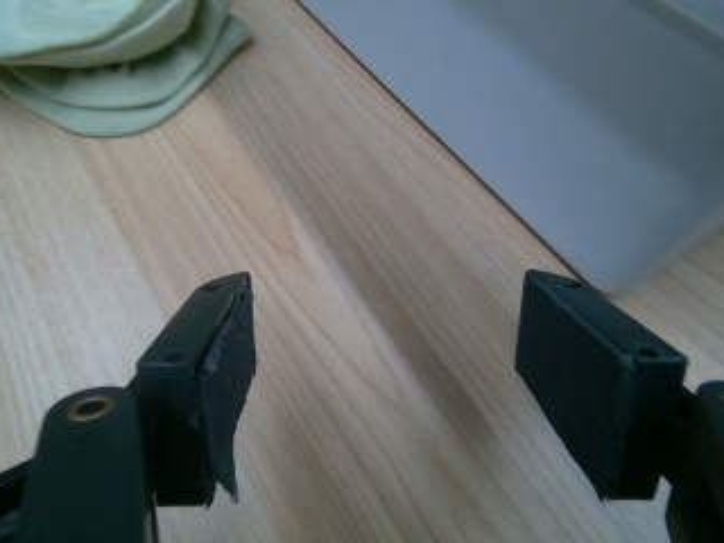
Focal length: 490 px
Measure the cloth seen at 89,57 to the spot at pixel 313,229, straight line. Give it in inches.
A string stretched from the cloth seen at 89,57 to the spot at pixel 313,229 would measure 3.7 inches.
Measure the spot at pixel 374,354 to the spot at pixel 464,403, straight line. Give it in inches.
A string stretched from the spot at pixel 374,354 to the spot at pixel 464,403 would measure 1.0 inches.
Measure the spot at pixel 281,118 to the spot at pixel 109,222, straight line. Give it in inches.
A string stretched from the spot at pixel 281,118 to the spot at pixel 109,222 would measure 2.6 inches.
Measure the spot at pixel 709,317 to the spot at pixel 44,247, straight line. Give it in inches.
A string stretched from the spot at pixel 709,317 to the spot at pixel 44,247 would measure 7.3 inches.
